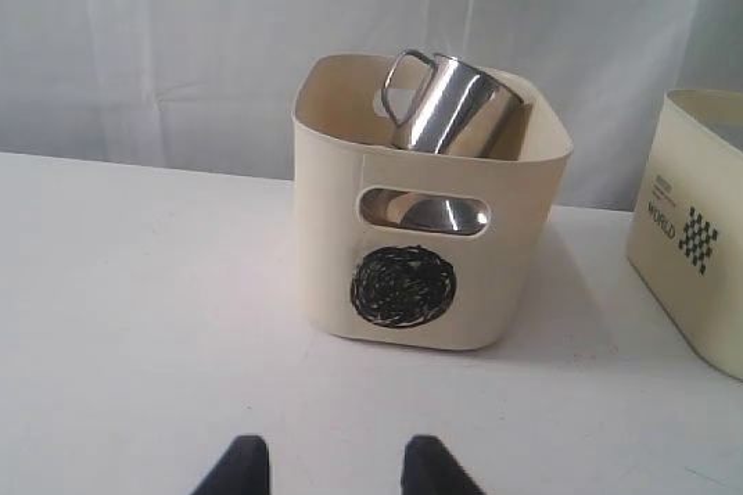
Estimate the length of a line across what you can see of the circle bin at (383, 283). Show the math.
Real size ≈ 15.7 cm
Edges: (295, 188), (545, 219)
Size in the image = √((545 - 295)² + (219 - 188)²) = 252 px
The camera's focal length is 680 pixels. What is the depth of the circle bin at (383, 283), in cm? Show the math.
Distance = focal length · real size / size in the image = 680 · 15.7 / 252 = 42.4 cm
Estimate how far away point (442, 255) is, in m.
0.423
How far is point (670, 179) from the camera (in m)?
0.540
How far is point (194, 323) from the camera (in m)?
0.479
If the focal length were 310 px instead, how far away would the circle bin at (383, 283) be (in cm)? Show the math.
Distance = focal length · real size / size in the image = 310 · 15.7 / 252 = 19.3 cm
